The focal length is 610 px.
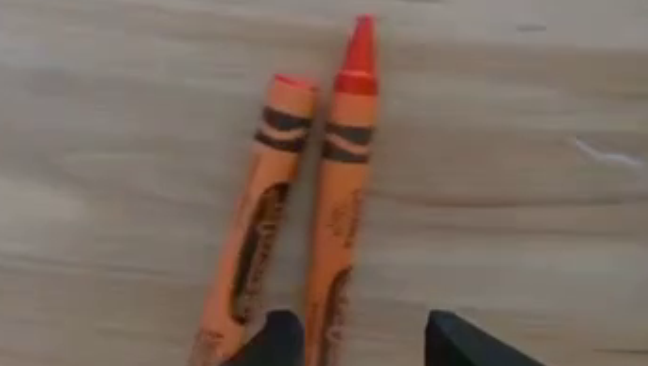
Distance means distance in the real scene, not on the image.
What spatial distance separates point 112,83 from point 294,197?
4.0 centimetres

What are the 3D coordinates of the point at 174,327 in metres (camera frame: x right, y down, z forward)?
(-0.031, 0.030, 0.123)

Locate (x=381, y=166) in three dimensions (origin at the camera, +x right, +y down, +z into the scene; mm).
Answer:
(11, -3, 117)

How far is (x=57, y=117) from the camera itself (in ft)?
0.38

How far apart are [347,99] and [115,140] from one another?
44 mm

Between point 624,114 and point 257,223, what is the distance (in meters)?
0.07

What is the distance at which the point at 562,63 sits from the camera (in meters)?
0.11

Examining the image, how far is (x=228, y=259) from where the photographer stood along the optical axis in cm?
11.5

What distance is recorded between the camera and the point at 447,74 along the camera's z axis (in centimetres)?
11.3

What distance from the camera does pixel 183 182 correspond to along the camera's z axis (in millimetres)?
117

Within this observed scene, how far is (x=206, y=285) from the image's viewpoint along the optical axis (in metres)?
0.12

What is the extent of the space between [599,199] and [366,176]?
0.152 feet

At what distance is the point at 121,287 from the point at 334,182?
0.05 meters

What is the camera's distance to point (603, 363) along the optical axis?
0.13 m

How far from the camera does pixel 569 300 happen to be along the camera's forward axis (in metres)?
0.12

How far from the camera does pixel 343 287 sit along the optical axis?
117mm

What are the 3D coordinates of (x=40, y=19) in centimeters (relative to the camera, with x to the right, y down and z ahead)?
(-5.1, -2.9, 11.1)
